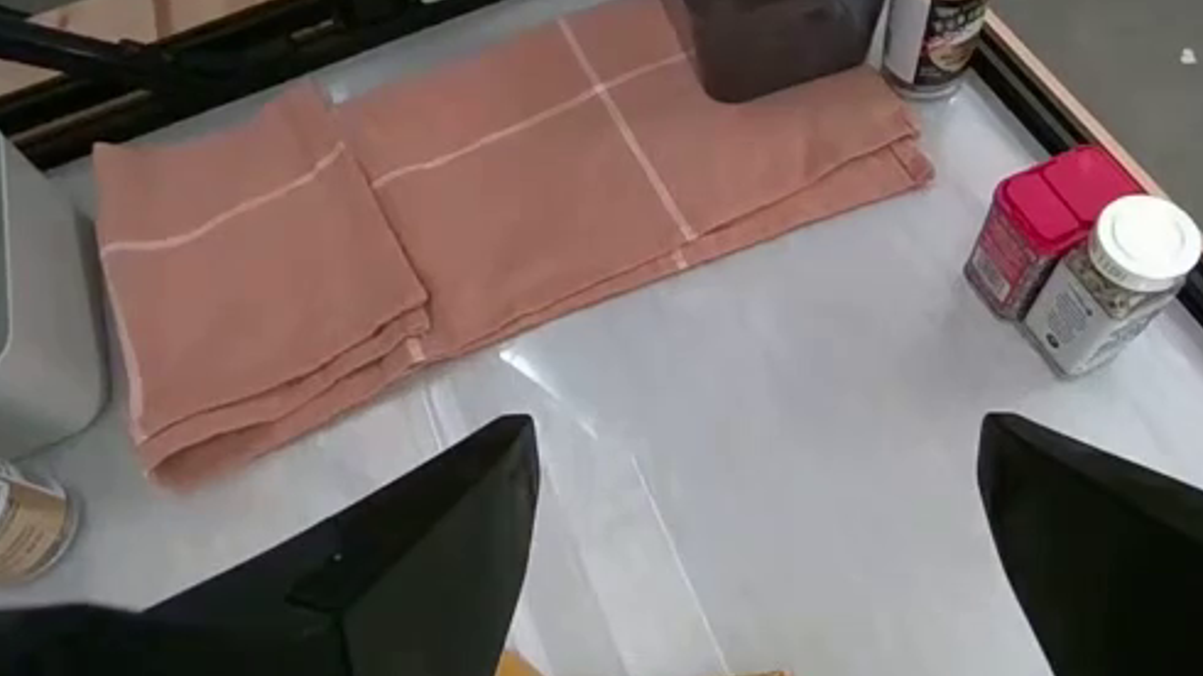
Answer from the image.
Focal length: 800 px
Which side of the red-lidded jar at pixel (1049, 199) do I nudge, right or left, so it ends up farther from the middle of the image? left
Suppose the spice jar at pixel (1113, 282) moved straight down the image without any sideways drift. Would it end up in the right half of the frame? yes
